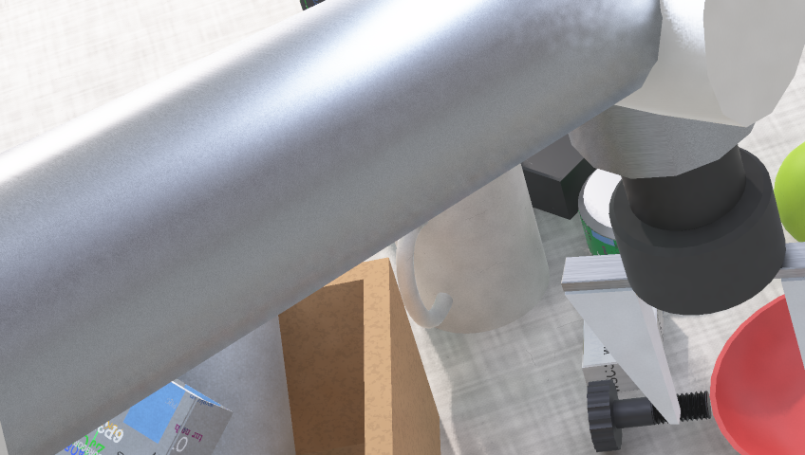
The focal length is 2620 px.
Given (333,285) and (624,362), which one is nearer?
(624,362)

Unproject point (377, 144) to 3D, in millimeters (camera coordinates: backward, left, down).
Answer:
(-770, 7, -24)

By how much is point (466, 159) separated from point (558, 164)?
0.790 meters

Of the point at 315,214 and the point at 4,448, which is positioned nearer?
the point at 4,448

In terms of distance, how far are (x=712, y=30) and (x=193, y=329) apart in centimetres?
28.7

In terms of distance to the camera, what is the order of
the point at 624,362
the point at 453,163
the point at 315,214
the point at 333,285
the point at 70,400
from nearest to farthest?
the point at 70,400 → the point at 315,214 → the point at 453,163 → the point at 624,362 → the point at 333,285

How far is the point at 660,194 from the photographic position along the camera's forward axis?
1024 mm

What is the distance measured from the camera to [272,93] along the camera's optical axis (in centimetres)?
74.9

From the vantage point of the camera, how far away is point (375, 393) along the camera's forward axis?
1309 millimetres

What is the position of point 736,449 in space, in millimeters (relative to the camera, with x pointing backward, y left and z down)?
(-1343, -171, 114)

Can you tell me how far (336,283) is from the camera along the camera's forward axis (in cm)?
138.1

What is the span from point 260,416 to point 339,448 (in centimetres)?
12.6

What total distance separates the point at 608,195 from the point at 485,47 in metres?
0.700

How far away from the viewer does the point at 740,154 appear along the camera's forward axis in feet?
3.484

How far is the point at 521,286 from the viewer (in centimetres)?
149.9

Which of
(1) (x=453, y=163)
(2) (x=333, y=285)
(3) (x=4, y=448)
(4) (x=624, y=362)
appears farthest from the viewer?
(2) (x=333, y=285)

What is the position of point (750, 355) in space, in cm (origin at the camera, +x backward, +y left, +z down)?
(-140.8, -18.7, 6.9)

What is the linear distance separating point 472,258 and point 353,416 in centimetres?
11.3

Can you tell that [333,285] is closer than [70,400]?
No

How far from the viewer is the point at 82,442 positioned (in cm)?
126.6

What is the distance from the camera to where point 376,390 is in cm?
131.1

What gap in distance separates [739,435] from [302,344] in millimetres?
238

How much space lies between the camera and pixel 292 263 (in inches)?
29.11
